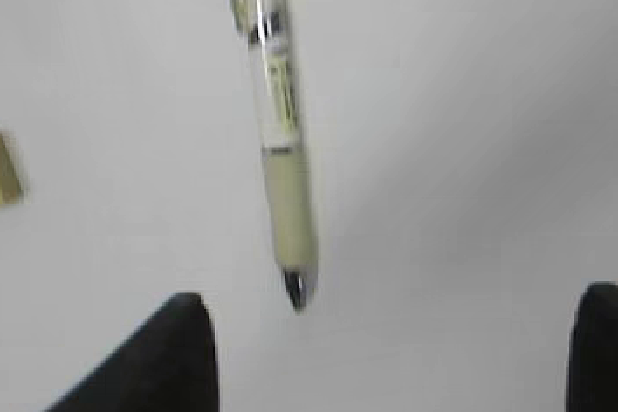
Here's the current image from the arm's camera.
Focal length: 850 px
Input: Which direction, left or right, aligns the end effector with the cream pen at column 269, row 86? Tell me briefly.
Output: Left for the cream pen at column 269, row 86.
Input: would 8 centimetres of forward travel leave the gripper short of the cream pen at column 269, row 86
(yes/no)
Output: Yes
